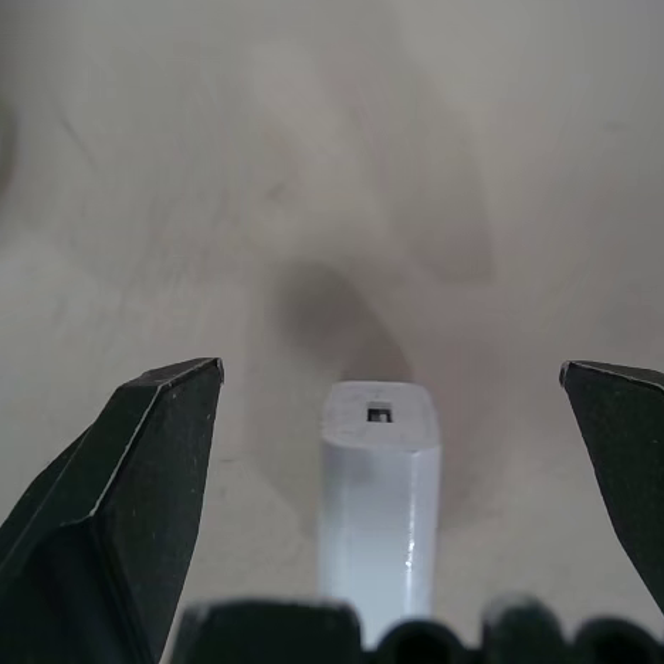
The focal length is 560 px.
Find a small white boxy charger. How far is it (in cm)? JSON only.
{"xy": [380, 433], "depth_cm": 10.0}
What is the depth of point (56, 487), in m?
0.062
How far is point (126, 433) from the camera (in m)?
0.068
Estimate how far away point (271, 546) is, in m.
0.134
